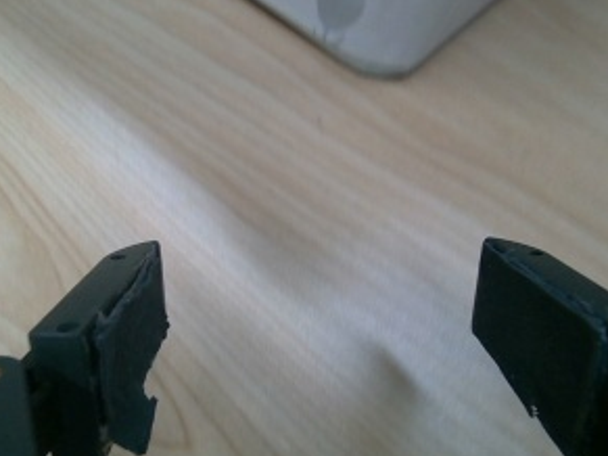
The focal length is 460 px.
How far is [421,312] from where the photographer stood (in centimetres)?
13.5

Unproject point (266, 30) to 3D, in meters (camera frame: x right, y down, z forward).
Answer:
(-0.015, -0.078, 0.181)

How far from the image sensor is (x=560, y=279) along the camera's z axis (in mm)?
79

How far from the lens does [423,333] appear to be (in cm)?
13.2

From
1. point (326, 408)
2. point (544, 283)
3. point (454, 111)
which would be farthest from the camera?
point (454, 111)

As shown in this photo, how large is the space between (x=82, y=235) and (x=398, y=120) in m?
0.114

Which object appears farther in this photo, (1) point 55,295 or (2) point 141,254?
(1) point 55,295

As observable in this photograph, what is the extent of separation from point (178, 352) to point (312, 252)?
4.8 centimetres

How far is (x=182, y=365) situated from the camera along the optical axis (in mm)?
118

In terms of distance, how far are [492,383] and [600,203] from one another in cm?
8.1

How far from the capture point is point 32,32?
0.161 m

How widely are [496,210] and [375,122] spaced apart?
2.03 inches

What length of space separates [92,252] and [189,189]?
0.112 feet

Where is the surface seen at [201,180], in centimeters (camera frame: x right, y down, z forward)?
(-3.3, -1.5, 14.4)

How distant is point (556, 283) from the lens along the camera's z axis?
0.077 m

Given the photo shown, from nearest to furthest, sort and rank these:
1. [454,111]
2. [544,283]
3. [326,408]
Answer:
[544,283], [326,408], [454,111]

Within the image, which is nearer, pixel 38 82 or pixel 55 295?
pixel 55 295

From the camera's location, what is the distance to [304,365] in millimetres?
123

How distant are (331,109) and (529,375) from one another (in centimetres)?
11.3

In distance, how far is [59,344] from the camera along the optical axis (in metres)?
0.062

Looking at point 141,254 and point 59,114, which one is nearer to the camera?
point 141,254

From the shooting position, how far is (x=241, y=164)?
5.89 inches

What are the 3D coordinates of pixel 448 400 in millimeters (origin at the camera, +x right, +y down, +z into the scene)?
(39, 47, 125)
